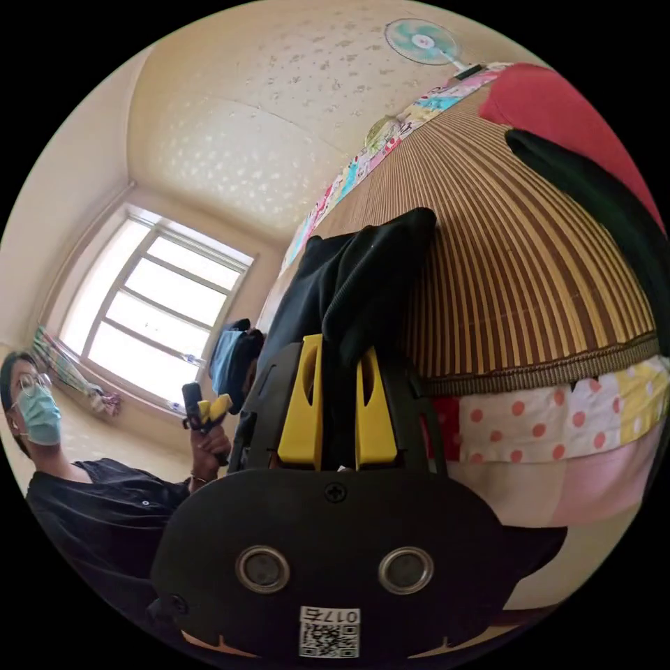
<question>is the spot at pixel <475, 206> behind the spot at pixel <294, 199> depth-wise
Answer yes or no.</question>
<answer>No.</answer>
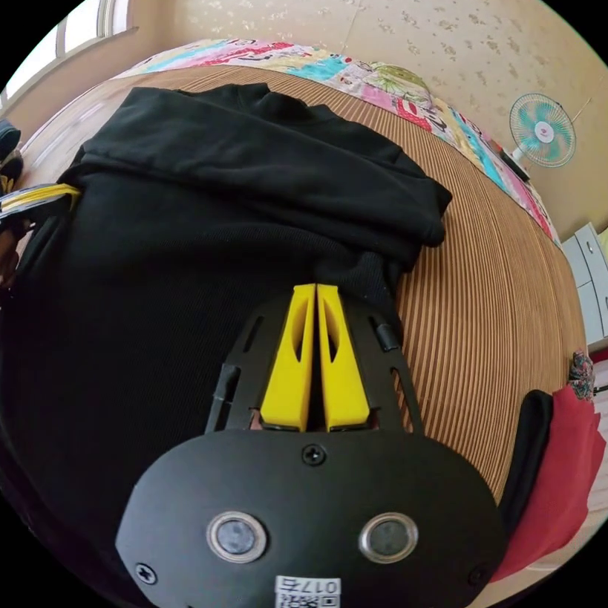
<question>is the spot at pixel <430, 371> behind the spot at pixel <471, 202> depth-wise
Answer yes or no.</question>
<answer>No.</answer>
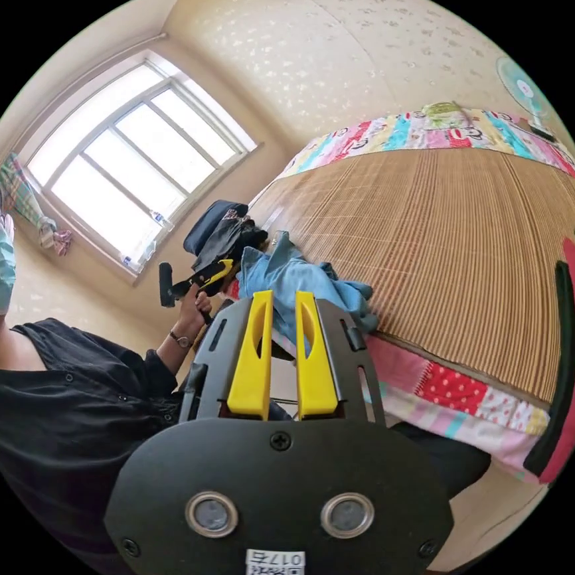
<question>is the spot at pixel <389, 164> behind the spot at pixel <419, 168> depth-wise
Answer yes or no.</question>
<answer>Yes.</answer>
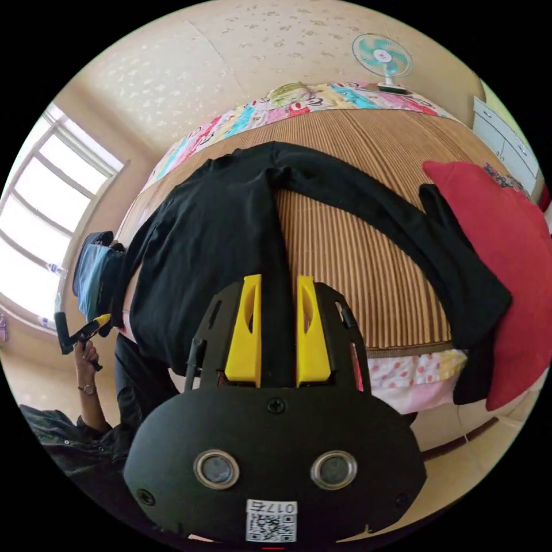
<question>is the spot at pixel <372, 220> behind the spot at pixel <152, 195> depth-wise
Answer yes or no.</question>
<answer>No.</answer>
